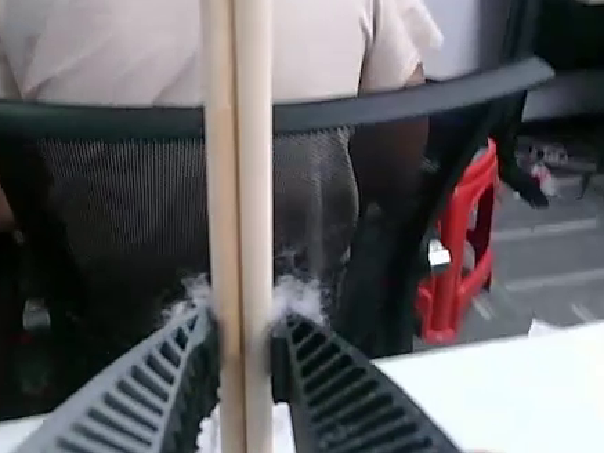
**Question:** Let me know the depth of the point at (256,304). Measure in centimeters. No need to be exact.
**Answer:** 12

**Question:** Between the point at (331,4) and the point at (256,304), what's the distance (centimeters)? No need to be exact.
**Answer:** 52

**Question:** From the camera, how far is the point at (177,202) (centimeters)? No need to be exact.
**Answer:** 56

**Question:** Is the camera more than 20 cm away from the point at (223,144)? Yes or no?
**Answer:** No

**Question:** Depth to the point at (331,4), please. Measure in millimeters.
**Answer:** 590

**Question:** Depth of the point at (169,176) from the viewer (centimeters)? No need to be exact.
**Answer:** 54

